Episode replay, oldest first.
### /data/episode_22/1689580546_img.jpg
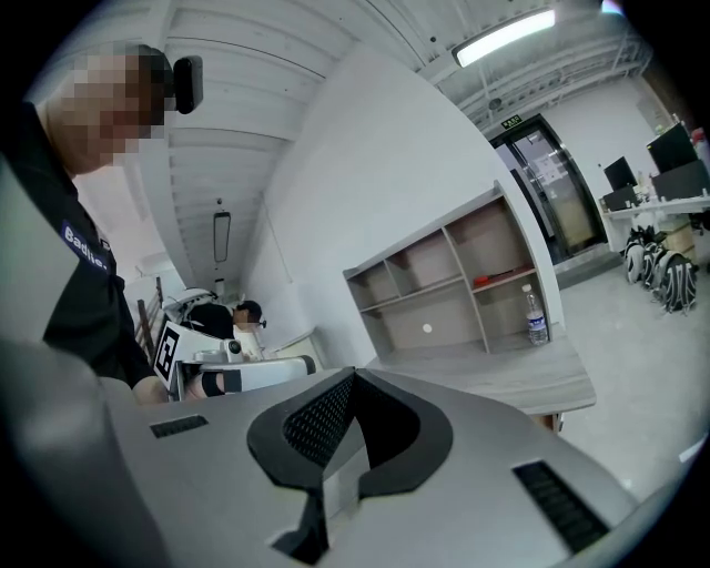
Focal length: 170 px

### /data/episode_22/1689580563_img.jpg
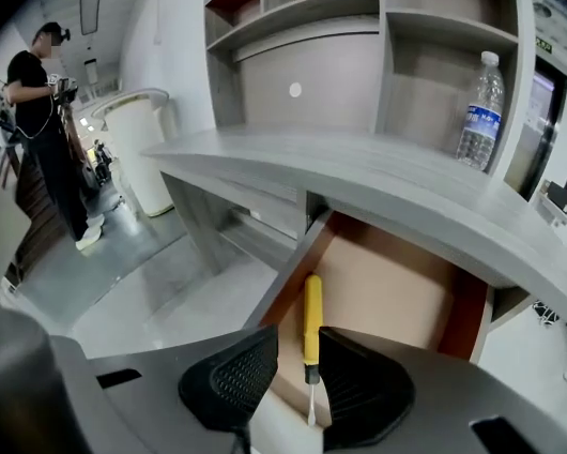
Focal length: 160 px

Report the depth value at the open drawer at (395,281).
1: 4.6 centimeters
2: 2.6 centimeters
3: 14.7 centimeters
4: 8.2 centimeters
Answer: 3
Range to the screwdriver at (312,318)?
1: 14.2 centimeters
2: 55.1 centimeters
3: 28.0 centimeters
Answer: 1
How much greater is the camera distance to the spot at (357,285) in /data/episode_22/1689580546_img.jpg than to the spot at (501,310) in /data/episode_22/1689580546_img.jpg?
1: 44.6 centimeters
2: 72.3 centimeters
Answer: 1
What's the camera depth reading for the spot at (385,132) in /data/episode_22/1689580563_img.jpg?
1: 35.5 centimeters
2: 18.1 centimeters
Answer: 1
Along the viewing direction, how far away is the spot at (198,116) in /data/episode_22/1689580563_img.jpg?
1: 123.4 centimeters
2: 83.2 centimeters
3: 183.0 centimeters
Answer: 2
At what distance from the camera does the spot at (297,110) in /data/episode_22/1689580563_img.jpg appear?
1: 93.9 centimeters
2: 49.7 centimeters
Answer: 2
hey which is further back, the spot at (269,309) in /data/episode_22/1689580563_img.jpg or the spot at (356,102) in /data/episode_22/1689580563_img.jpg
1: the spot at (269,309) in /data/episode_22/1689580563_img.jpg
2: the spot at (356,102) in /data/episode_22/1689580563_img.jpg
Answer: 2
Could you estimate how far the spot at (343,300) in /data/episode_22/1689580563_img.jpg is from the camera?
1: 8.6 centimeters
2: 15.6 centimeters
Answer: 2
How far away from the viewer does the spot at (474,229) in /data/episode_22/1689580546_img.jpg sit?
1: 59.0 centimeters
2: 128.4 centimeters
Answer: 1
